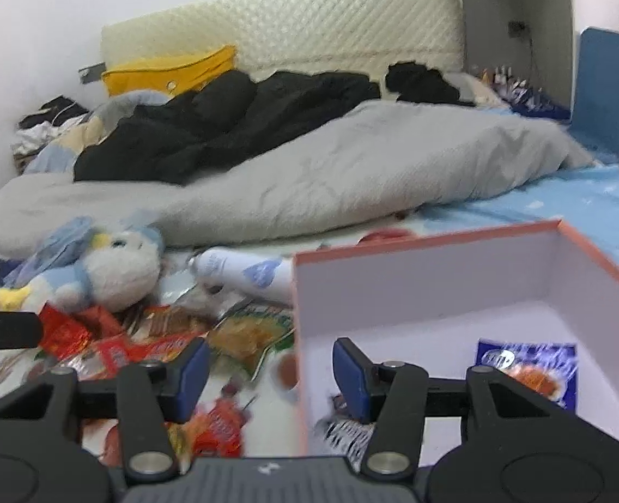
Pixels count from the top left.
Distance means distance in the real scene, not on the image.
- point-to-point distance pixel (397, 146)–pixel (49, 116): 173.1 cm
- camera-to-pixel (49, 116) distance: 159.8 cm
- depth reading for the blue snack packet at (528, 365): 35.1 cm
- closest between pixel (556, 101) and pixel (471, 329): Pixel (471, 329)
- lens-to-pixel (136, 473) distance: 5.1 cm
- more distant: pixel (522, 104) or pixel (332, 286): Pixel (522, 104)
